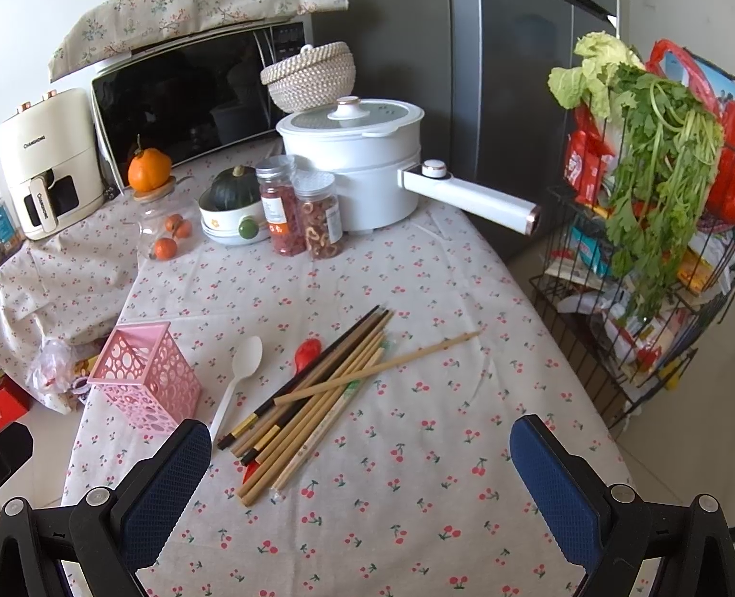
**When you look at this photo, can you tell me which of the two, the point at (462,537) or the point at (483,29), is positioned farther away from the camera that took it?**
The point at (483,29) is more distant.

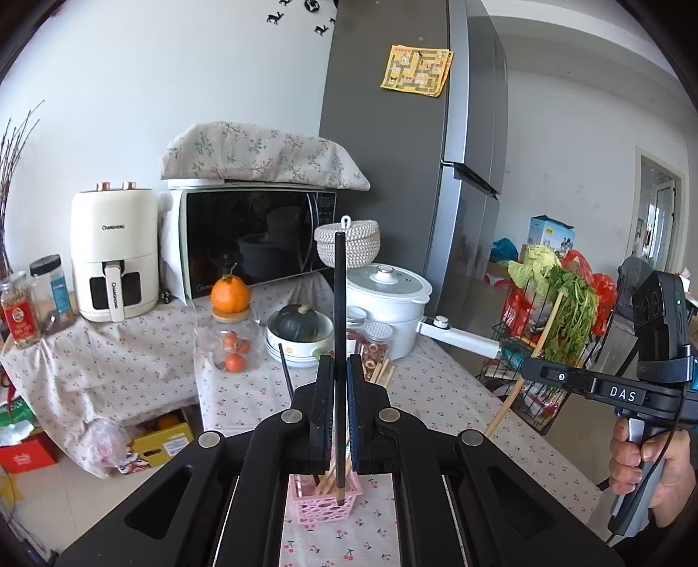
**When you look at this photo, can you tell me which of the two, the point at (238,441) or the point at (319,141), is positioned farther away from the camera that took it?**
The point at (319,141) is more distant.

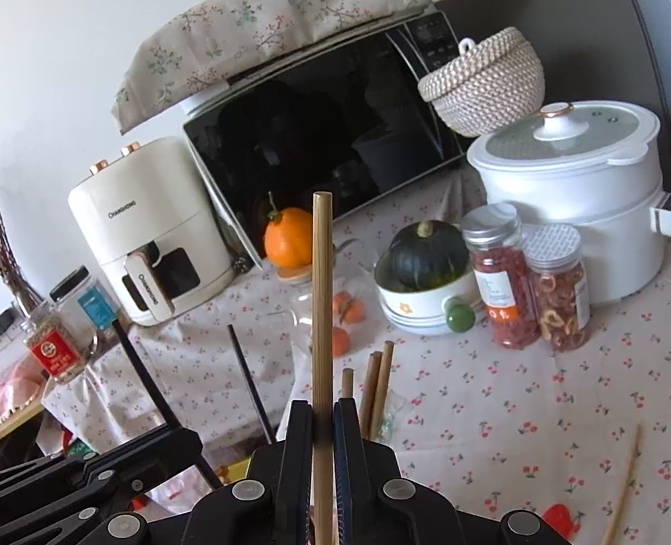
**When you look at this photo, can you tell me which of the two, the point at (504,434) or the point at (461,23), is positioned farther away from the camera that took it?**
The point at (461,23) is more distant.

